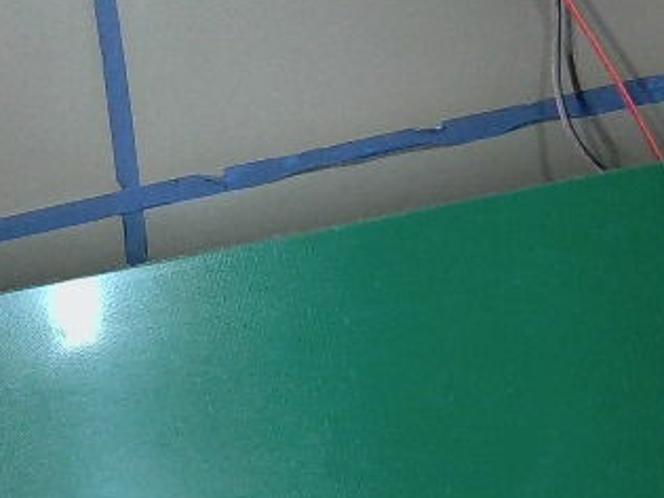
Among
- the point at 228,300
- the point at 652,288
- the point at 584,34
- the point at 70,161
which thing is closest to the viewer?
the point at 652,288

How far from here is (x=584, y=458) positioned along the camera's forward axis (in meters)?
0.283

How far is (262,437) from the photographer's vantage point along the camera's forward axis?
12.24 inches

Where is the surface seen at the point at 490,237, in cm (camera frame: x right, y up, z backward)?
(4.9, 0.4, -29.8)

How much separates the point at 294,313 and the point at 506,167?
0.110 meters

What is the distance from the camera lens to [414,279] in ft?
0.994

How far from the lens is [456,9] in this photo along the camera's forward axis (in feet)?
1.248

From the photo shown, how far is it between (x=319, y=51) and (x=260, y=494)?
18.0 cm

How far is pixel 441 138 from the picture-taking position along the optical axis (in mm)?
376

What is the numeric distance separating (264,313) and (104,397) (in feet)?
0.205

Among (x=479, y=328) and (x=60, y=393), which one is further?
(x=60, y=393)

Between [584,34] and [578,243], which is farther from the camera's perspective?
[584,34]

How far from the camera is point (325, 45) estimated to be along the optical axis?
1.290 feet

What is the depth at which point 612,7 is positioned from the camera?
365 mm

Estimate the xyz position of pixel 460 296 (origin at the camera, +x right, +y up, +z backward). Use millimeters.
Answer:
(40, -15, -299)

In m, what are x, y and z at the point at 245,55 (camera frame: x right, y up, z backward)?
(-0.035, 0.079, -0.402)

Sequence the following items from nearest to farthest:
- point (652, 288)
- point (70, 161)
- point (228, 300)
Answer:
point (652, 288), point (228, 300), point (70, 161)

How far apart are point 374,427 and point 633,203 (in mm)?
104

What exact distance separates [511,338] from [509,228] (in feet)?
0.110

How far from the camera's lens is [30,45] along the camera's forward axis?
0.429 m

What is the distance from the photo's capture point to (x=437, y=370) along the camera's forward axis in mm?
298

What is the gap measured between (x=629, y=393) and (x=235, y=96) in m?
0.203

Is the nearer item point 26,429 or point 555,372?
point 555,372
